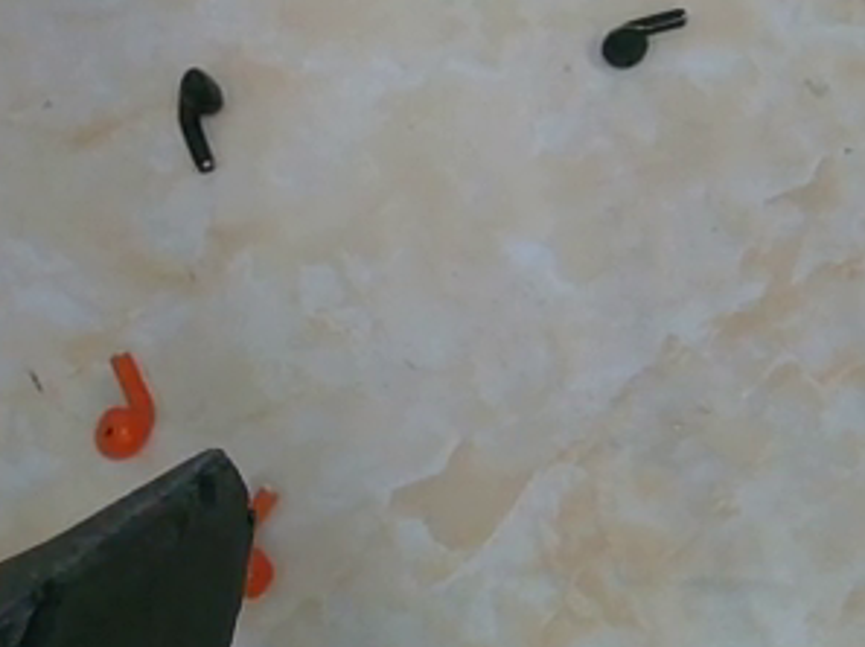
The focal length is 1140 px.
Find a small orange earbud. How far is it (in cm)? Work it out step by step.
Location: (126, 429)
Endpoints: (125, 354), (125, 456)
Span in the image = 456 - 354 = 102 px
True span ≈ 3.1 cm
Distance from the camera = focal length × true span / span in the image = 1140 × 3.1 / 102 = 34.6 cm
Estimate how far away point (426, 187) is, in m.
0.364
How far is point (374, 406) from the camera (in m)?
0.345
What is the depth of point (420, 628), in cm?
33.0
